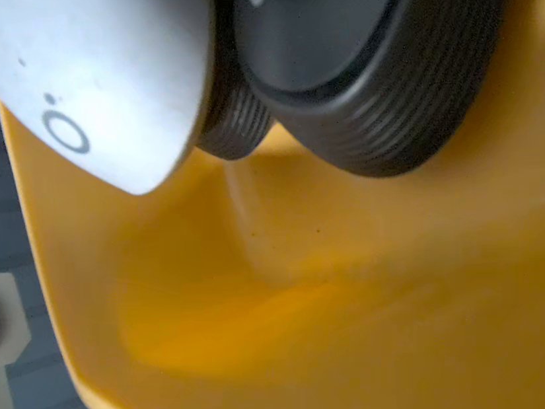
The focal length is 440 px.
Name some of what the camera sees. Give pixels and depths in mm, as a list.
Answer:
- black mouse (349, 11): 60 mm

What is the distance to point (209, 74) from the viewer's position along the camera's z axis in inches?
3.63

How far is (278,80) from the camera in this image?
77mm

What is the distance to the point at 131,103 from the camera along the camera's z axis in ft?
0.322

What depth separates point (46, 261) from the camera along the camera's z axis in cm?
15.4

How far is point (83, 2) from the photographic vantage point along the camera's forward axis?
0.089 m
